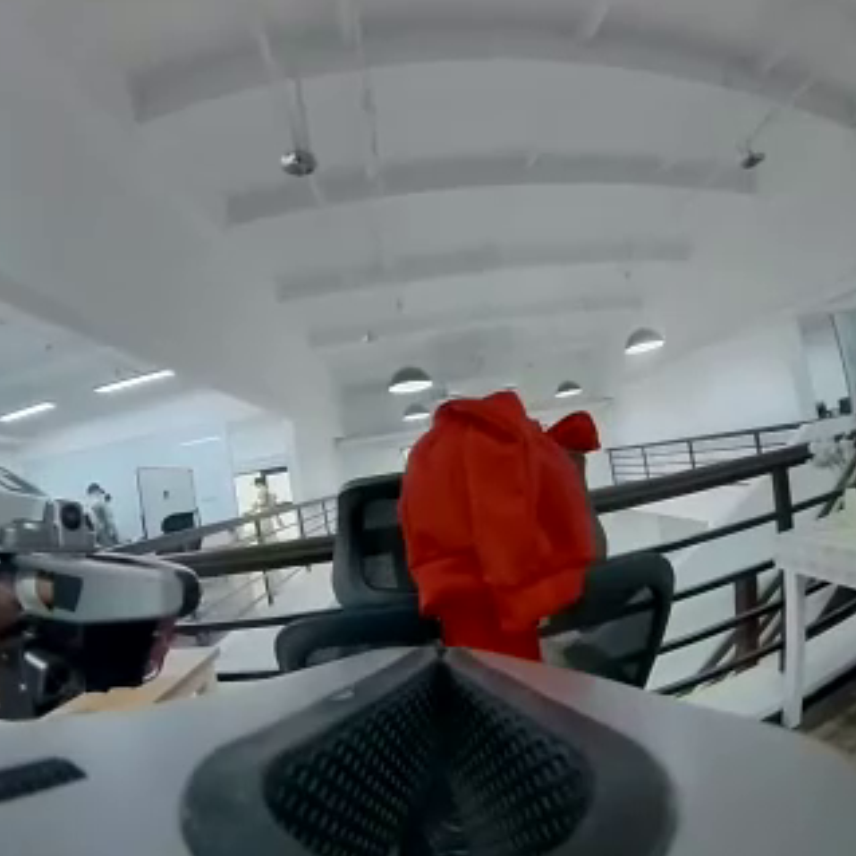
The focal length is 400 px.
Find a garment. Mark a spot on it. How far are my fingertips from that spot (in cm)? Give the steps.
Where the fingertips would meet: at (422, 643), depth ≈ 10.7 cm
Garment: at (495, 521), depth ≈ 30.8 cm
Ahead = object depth − fingertip depth = 30.8 − 10.7 = 20.1 cm
Right of the fingertips ≈ 4.3 cm
Down from the fingertips ≈ 0.0 cm
Straight-line distance = √(ahead² + right² + down²) = √(20.1² + 4.3² + 0.0²) = 20.6 cm
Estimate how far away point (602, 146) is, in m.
2.884
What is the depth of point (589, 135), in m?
2.748
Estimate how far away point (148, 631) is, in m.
0.181
